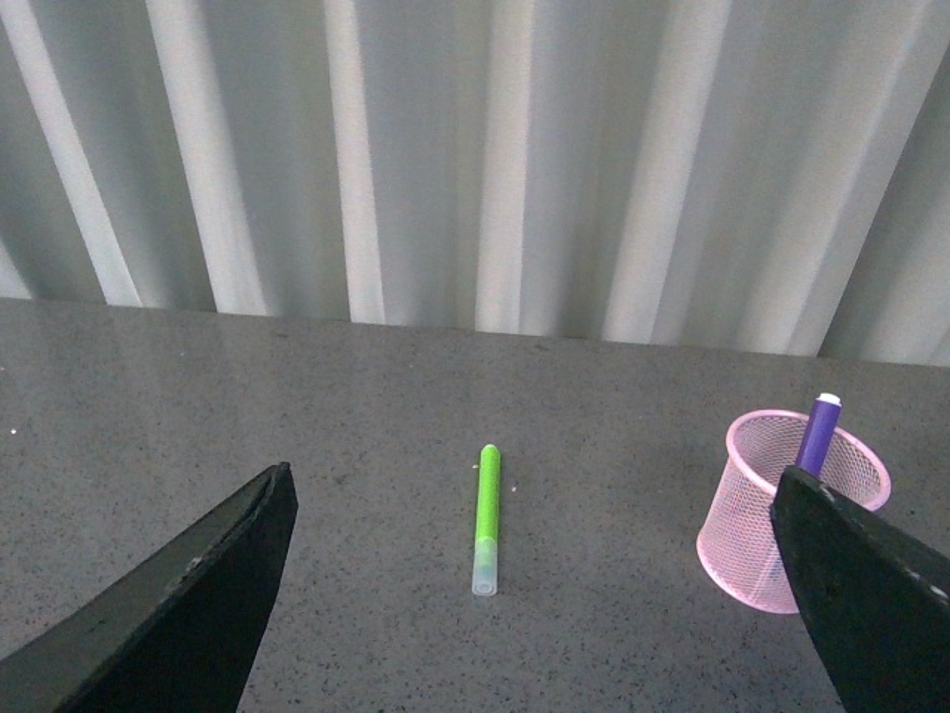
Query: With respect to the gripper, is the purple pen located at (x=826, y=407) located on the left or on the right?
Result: Right
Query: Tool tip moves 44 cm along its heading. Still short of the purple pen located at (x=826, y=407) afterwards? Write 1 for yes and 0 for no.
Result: 0
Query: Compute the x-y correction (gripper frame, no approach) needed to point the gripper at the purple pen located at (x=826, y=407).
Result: Right: 21.1 cm and down: 13.8 cm
